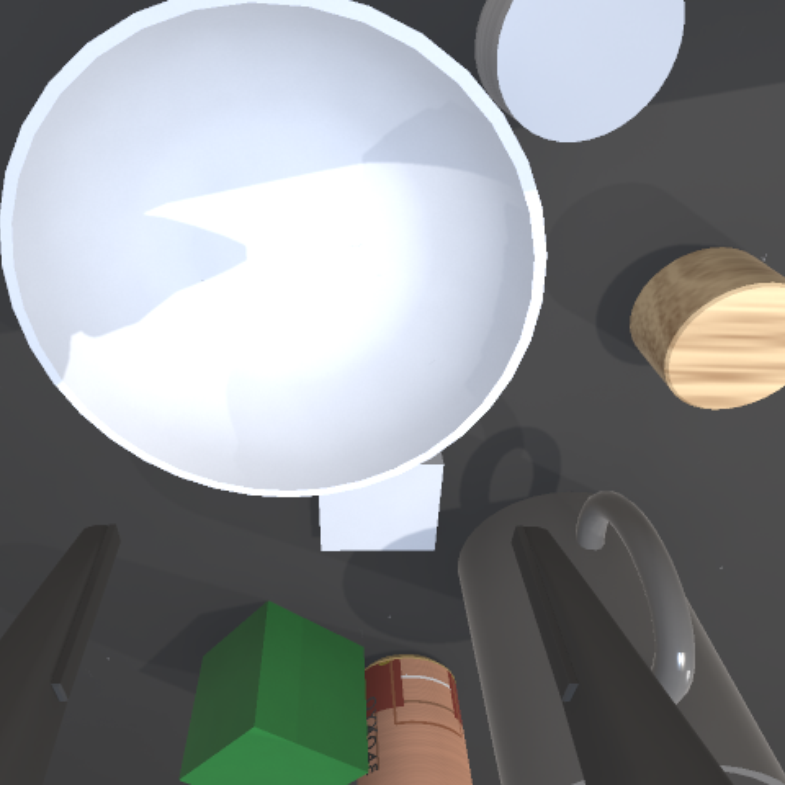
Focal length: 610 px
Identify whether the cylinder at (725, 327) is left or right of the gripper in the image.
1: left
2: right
2: right
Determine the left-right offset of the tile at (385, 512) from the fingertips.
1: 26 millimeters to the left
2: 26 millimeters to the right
2: 26 millimeters to the right
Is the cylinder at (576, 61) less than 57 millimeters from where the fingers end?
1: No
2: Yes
1: No
